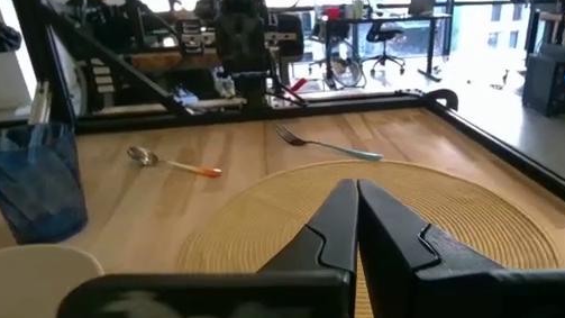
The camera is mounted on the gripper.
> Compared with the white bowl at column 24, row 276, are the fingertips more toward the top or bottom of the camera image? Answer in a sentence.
The fingertips are nearer the top of the camera image than the white bowl at column 24, row 276.
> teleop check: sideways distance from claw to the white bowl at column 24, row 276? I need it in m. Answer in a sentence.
To be in line with the white bowl at column 24, row 276, the fingertips should slide 0.248 m left.
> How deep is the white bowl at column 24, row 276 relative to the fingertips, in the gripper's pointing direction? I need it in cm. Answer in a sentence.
Along the tool axis, the white bowl at column 24, row 276 sits beyond the tool tip by 13.0 cm.
